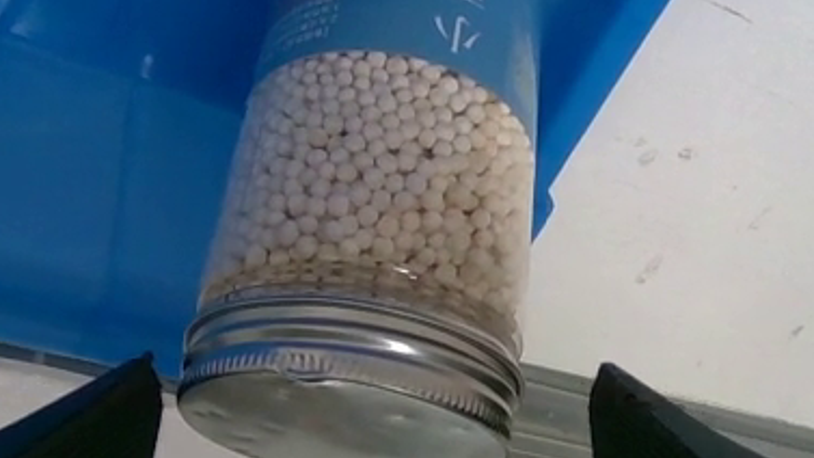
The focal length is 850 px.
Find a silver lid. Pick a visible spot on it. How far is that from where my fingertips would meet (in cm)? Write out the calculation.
Where the fingertips would meet: pixel (372, 379), depth ≈ 14.9 cm
Silver lid: pixel (309, 381), depth ≈ 12.3 cm
Ahead = object depth - fingertip depth = 12.3 - 14.9 = -2.6 cm
Right of the fingertips ≈ -0.8 cm
Down from the fingertips ≈ -0.3 cm
Total distance = √(ahead² + right² + down²) = √((-2.6)² + (-0.8)² + (-0.3)²) = 2.7 cm
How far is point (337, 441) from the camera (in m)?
0.143
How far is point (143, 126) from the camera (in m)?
0.230
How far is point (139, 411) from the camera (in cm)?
13.5
